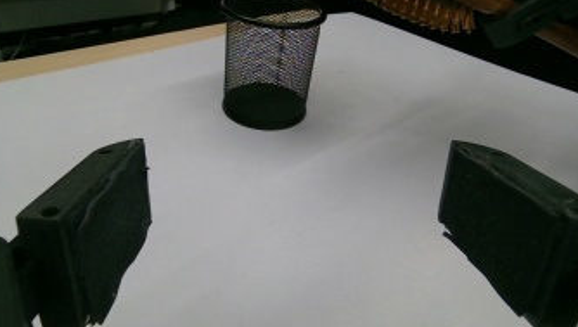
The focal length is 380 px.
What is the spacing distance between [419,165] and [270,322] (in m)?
0.20

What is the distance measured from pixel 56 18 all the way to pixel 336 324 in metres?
1.71

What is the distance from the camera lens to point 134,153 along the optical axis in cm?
8.7

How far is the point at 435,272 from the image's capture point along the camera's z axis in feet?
0.80

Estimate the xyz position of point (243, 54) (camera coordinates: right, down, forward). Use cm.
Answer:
(-3.8, -9.0, 30.7)

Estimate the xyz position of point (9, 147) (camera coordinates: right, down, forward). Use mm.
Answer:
(-218, -12, 281)

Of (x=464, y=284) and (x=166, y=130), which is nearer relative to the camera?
(x=464, y=284)

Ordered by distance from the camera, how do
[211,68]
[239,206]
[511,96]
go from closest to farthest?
[239,206] < [211,68] < [511,96]

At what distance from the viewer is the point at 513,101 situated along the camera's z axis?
46.5 centimetres

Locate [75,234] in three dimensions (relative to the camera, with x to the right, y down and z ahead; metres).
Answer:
(-0.037, 0.012, 0.064)

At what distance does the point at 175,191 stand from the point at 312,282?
0.12 m

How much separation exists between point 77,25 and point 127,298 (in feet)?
6.75

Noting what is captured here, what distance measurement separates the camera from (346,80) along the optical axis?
45.5 cm

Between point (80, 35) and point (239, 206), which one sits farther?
point (80, 35)

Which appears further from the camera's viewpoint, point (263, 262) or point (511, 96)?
point (511, 96)

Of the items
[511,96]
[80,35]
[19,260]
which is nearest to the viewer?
[19,260]

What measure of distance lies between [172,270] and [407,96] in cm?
33.5

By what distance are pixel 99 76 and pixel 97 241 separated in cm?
37.3

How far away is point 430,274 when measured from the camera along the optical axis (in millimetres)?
242

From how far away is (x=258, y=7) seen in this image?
348mm

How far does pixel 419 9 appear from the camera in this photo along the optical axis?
26.6 centimetres

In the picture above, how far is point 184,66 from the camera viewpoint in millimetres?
430

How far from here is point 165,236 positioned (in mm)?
237
